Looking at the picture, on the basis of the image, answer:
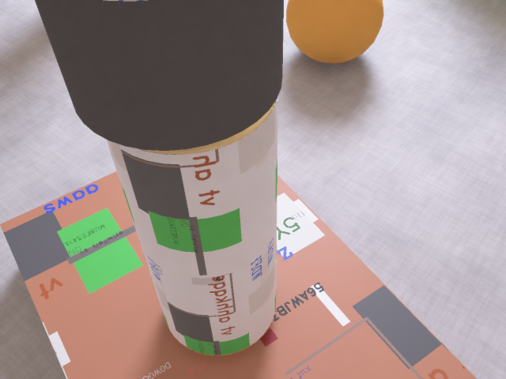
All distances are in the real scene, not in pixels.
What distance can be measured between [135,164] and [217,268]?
5.2cm

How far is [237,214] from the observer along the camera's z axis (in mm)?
160

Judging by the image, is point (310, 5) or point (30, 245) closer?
point (30, 245)

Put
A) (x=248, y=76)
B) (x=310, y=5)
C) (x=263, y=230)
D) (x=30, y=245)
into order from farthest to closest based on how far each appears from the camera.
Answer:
(x=310, y=5)
(x=30, y=245)
(x=263, y=230)
(x=248, y=76)

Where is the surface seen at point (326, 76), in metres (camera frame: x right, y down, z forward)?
(0.060, -0.092, 0.422)

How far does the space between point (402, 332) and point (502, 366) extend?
0.211 feet

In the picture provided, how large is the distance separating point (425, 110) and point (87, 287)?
27.3 cm

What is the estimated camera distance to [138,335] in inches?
9.48

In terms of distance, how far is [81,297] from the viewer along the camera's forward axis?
0.255 meters

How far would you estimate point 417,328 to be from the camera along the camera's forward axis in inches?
9.42

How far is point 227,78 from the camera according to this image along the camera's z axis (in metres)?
0.119

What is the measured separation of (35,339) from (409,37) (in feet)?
1.237

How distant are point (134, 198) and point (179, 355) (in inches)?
4.08

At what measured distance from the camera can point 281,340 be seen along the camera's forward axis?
0.237 meters

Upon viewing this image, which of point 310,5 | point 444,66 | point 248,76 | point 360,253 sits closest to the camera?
point 248,76

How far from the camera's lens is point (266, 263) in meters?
0.196

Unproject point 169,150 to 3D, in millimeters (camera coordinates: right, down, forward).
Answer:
(-21, -10, 129)

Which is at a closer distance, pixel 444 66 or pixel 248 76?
pixel 248 76

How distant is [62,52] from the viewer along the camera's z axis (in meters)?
0.118

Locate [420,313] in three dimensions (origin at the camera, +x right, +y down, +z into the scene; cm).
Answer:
(9.0, 6.7, 28.0)

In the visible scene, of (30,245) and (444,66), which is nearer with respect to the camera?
(30,245)

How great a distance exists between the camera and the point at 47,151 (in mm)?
373

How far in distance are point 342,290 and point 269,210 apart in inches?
3.82
